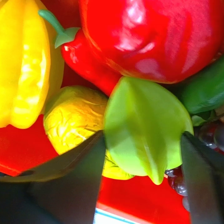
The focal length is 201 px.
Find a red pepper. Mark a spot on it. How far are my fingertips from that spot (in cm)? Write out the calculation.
Where the fingertips would meet: pixel (141, 134), depth: about 14.9 cm
Red pepper: pixel (151, 37), depth: about 8.9 cm
Forward = object depth - fingertip depth = 8.9 - 14.9 = -6.0 cm
Right of the fingertips: about 0.5 cm
Down from the fingertips: about -5.0 cm
Distance = sqrt(forward^2 + right^2 + down^2) = sqrt((-6.0)^2 + 0.5^2 + (-5.0)^2) = 7.8 cm
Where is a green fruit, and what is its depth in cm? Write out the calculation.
Location: (146, 126)
Edges: (103, 125), (181, 136)
Span in the image = sqrt((181 - 103)^2 + (136 - 125)^2) = 79 px
True span: about 5.1 cm
Depth = focal length * true span / span in the image = 201 * 5.1 / 79 = 13.0 cm
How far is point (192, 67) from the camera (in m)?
0.101
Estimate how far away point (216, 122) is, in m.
0.136
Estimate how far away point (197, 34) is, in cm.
9.0
